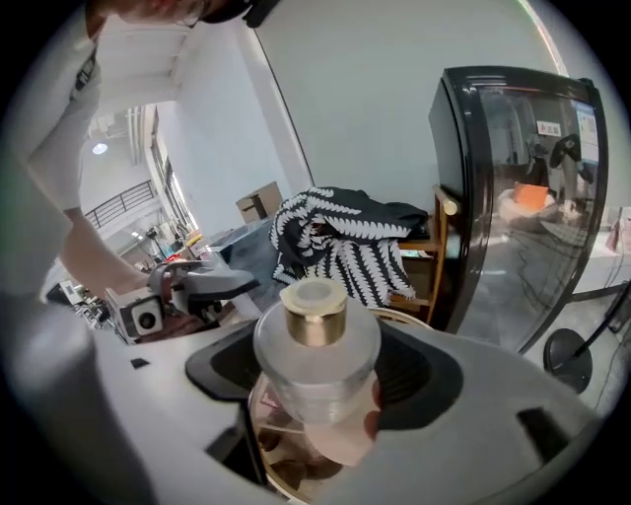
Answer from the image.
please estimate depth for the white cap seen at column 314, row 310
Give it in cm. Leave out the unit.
6.9
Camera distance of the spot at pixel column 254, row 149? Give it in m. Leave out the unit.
0.867
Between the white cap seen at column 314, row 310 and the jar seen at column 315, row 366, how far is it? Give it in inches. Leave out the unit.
1.3
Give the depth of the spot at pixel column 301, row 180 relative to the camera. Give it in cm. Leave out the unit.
97.0
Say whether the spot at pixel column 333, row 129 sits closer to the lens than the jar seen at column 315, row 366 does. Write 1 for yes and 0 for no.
0
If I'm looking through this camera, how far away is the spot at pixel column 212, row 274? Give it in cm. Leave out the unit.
12.1
